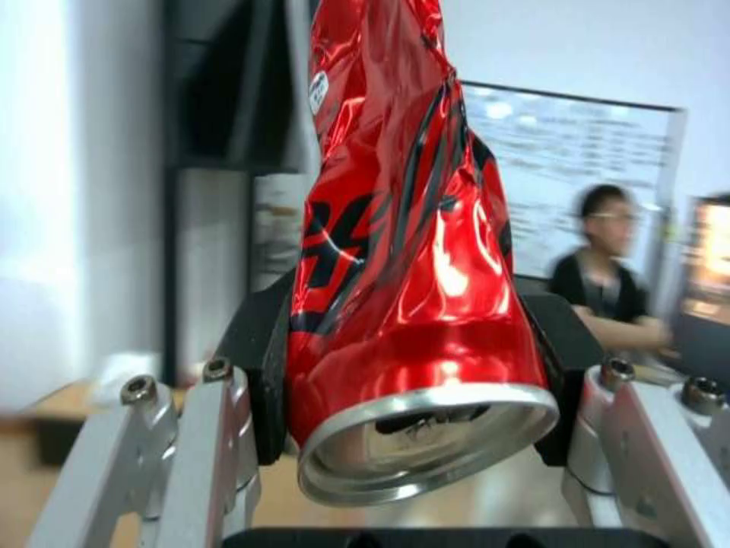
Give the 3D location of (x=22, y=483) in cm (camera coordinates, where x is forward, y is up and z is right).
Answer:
(58.0, -25.0, -54.6)

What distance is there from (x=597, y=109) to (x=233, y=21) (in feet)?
7.361

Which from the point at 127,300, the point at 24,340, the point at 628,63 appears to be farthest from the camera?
the point at 628,63

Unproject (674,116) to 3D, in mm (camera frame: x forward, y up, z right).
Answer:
(2215, 721, 1877)

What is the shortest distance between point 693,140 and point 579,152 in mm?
718

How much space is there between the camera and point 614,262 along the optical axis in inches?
60.93

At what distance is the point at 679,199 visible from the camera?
7.574 ft

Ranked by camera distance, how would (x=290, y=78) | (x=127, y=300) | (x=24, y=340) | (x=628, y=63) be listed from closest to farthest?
(x=24, y=340)
(x=127, y=300)
(x=290, y=78)
(x=628, y=63)

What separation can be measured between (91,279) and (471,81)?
2.184 metres

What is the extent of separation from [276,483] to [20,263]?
55.8 cm

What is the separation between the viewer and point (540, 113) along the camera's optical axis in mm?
2239

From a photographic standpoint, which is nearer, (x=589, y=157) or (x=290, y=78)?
(x=290, y=78)

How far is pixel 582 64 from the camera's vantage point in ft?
7.364

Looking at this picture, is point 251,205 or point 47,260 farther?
point 251,205

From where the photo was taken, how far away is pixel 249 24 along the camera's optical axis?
2.864ft

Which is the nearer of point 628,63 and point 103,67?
point 103,67

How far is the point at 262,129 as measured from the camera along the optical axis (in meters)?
1.016

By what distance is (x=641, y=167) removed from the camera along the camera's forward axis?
89.02 inches

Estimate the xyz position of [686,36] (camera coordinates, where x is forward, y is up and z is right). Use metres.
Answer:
(2.191, 1.069, 1.927)

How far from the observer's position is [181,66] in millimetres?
676

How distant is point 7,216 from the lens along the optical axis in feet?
2.146

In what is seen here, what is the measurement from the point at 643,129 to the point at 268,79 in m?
2.334

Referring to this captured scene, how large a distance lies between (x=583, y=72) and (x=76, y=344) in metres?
2.662
